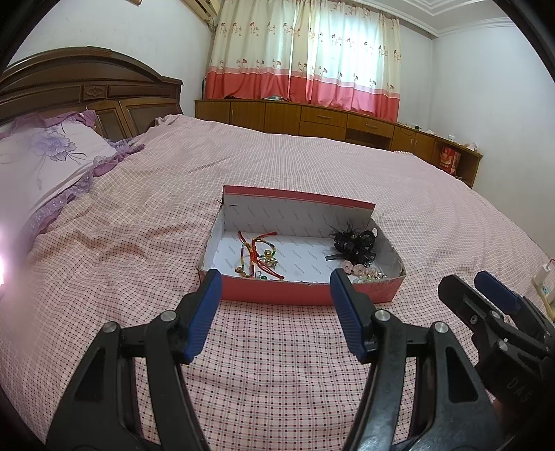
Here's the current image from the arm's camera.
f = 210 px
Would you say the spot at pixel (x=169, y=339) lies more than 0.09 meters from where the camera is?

no

